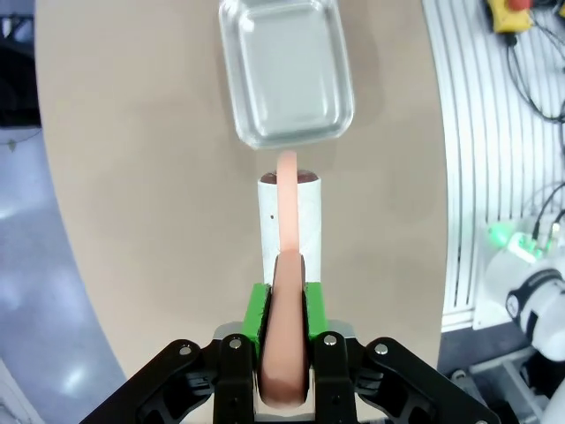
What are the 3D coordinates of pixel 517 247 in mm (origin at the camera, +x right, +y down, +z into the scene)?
(449, 59, 492)

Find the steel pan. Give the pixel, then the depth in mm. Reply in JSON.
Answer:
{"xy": [287, 71], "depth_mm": 366}

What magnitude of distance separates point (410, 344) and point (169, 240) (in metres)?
0.403

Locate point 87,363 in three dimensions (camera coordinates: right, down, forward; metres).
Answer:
(-1.319, 1.001, 1.753)

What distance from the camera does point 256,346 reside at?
0.108 metres

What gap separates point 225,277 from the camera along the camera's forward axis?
451 millimetres

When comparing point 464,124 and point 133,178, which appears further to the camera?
point 464,124

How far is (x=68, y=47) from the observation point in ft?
1.232

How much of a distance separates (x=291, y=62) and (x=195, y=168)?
184 millimetres

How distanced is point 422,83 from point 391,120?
0.212ft

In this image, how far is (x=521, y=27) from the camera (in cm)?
37.4

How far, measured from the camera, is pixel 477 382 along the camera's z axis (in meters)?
1.429

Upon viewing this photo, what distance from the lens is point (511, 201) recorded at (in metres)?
0.514

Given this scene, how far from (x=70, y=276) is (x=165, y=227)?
5.109 ft

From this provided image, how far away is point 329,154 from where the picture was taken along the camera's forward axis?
1.277 ft

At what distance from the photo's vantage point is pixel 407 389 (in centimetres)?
8.4

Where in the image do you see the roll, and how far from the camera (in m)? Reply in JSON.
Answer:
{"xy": [290, 222], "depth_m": 0.178}

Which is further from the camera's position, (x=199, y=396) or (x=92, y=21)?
(x=92, y=21)

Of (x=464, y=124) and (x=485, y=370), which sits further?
(x=485, y=370)
